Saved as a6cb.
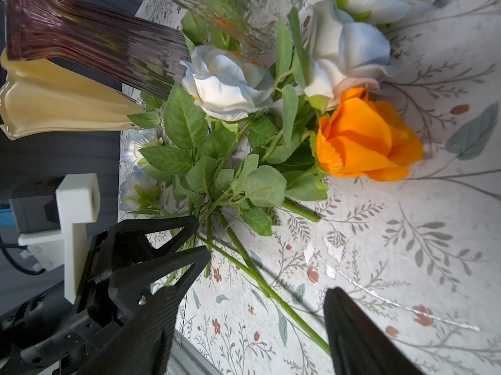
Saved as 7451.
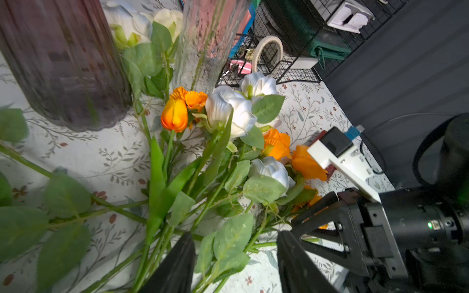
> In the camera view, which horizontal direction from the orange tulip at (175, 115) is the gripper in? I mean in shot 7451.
right
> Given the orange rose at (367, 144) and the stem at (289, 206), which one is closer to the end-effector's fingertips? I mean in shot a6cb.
orange rose
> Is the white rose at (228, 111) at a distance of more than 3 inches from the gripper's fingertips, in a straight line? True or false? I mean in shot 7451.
True.
